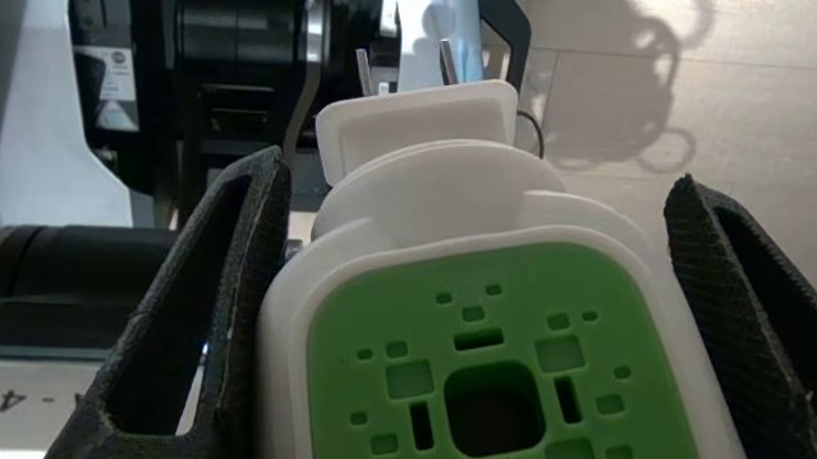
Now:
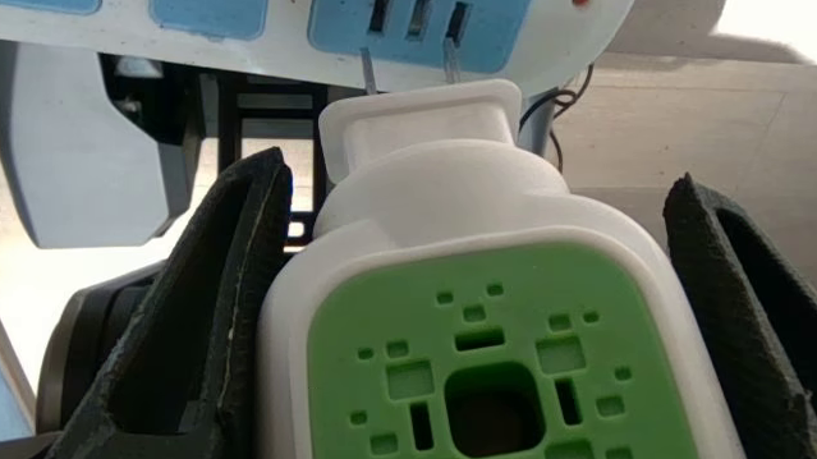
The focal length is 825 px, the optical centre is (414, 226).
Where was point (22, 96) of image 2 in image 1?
[9, 136]
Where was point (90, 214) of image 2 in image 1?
hidden
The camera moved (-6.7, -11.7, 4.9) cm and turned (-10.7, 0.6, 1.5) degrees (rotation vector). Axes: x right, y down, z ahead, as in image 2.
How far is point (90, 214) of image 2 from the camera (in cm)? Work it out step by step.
Same point in image 1: hidden, so can't triangulate
Estimated depth ≈ 89.9 cm
